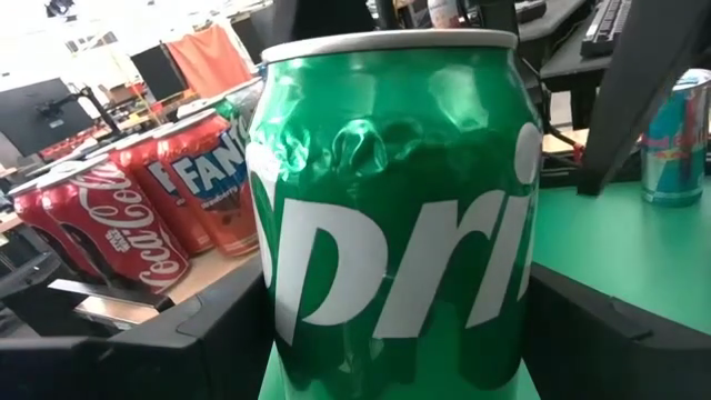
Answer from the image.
Input: In terms of distance to the camera, which is greater: pixel (281, 151) or pixel (130, 89)?
a) pixel (130, 89) b) pixel (281, 151)
Output: a
Input: In terms of distance to the camera, which is greater: pixel (533, 340) or pixel (168, 168)?
a) pixel (168, 168) b) pixel (533, 340)
Output: a
Input: In terms of distance to the camera, which is greater: pixel (19, 153) or pixel (432, 189)?
a) pixel (19, 153) b) pixel (432, 189)
Output: a
Input: How far is pixel (13, 138) from where the picture was taken?
a) 61.4 inches b) 90.5 inches
Output: b
